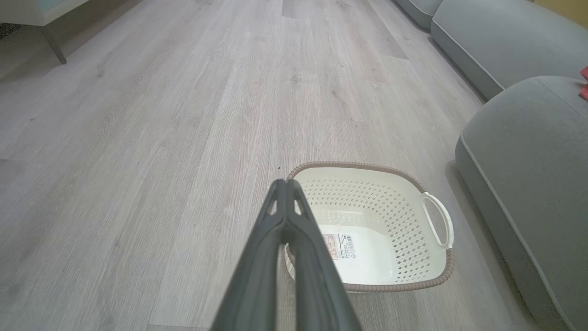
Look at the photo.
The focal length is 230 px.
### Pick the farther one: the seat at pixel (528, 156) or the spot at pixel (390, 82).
the spot at pixel (390, 82)

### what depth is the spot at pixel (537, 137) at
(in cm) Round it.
about 46 cm

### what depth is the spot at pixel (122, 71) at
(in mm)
about 826 mm

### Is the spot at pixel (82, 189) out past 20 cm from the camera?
yes

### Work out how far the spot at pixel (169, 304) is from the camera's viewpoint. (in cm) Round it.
about 41 cm

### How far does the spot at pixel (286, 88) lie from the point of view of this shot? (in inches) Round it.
about 36 in

